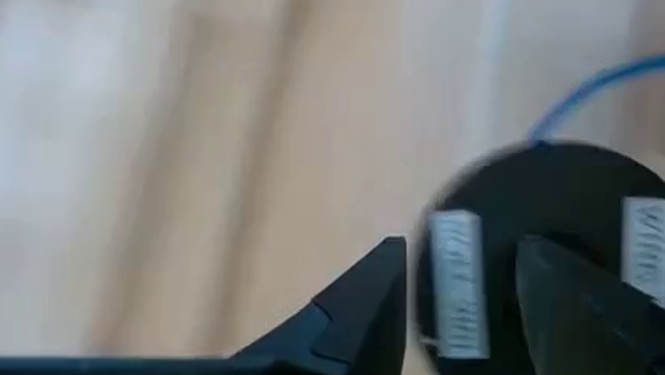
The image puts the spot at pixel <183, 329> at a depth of 19.4cm.
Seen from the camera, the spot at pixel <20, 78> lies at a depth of 26.6cm.
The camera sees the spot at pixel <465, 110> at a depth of 16.5cm.
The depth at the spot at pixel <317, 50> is 19.6cm.
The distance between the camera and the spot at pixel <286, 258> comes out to 18.2cm.
